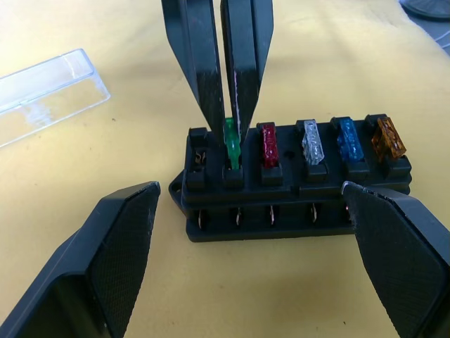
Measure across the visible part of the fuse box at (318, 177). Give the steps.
Physical span ≈ 10.8 cm
Edges: (169, 187), (410, 171)
Span in pixels = √((410 − 169)² + (187 − 171)²) = 242 px
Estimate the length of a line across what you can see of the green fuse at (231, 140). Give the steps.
Physical span ≈ 2.1 cm
Edges: (226, 118), (239, 168)
Span in pixels = √((239 − 226)² + (168 − 118)²) = 52 px
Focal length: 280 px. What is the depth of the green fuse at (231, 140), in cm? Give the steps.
Depth = focal length × physical span ÷ span in pixels = 280 × 2.1 ÷ 52 = 11.3 cm
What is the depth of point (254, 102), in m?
0.100
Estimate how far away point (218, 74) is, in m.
0.093
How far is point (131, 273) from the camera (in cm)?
7.6
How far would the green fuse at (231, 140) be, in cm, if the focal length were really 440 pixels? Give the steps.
Depth = focal length × physical span ÷ span in pixels = 440 × 2.1 ÷ 52 = 17.8 cm
